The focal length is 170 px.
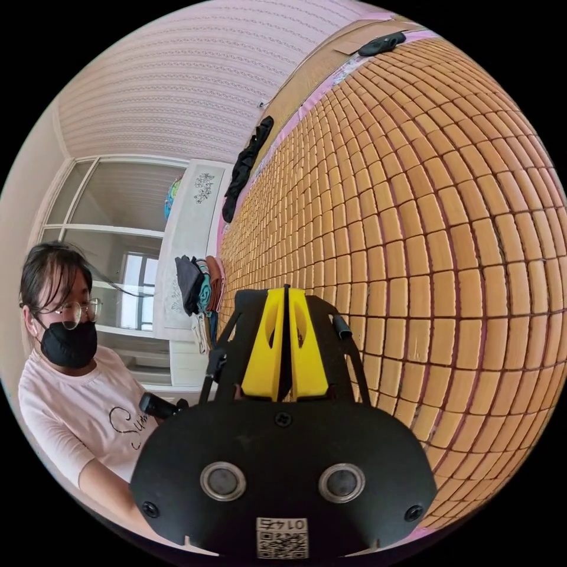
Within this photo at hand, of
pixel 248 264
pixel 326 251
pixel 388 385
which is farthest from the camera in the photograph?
pixel 248 264

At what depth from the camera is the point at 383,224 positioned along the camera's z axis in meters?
0.160

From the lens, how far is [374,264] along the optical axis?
16.9cm

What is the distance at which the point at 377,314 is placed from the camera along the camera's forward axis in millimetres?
159

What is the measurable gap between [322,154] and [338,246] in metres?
0.206

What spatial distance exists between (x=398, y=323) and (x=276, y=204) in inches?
15.89

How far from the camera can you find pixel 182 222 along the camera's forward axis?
4.489 feet

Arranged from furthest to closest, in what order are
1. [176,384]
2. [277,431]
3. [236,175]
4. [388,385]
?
[176,384] → [236,175] → [388,385] → [277,431]

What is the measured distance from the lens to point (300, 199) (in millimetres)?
311

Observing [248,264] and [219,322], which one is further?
[219,322]

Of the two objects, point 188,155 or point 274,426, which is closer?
point 274,426

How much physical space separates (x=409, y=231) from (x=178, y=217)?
5.950 ft

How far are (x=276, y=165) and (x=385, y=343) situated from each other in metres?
0.573

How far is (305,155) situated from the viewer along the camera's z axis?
0.310 metres

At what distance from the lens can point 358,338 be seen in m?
0.176

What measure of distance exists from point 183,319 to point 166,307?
0.191m

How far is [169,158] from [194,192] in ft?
2.238

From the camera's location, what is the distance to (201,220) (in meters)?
1.441

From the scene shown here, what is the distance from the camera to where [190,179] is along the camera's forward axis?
4.605 ft

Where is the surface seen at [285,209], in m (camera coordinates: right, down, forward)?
(0.005, -0.188, 0.367)

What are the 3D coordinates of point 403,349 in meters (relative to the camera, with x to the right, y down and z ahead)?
(0.115, 0.059, 0.128)

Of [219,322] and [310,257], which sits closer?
[310,257]

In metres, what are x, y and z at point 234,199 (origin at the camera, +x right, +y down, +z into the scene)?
(-0.331, -0.599, 0.987)
